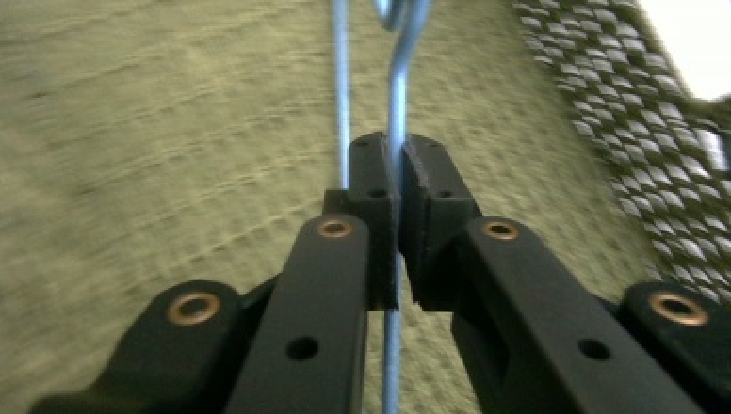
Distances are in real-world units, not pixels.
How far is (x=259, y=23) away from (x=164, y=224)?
110 millimetres

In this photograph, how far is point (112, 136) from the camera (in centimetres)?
17.6

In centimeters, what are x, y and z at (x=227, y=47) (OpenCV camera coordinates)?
(-6.8, -7.8, 19.8)

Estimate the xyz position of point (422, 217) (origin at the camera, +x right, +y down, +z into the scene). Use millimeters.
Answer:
(12, 2, 83)

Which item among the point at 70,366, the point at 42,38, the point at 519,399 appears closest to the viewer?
the point at 519,399

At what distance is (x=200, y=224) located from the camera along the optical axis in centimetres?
17.8

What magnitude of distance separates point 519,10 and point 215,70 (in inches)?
7.08

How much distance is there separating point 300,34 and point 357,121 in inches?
2.13

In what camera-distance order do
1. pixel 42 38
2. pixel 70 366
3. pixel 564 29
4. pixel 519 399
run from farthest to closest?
pixel 564 29 > pixel 42 38 > pixel 70 366 > pixel 519 399

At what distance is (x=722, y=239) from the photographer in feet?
0.633

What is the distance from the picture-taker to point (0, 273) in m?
0.156

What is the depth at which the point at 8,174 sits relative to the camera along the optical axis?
0.536 feet

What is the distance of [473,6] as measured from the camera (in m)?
0.240

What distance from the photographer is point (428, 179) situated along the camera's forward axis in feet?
0.288

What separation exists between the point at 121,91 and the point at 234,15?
6.5 cm

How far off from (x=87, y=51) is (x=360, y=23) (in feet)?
0.430

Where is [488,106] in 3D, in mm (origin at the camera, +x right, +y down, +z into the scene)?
(70, -57, 229)

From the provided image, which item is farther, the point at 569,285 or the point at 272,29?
the point at 272,29

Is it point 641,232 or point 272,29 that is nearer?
point 272,29

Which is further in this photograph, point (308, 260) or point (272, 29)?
point (272, 29)

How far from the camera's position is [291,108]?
0.200 metres

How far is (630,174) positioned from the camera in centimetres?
22.5

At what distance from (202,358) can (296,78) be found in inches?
6.88
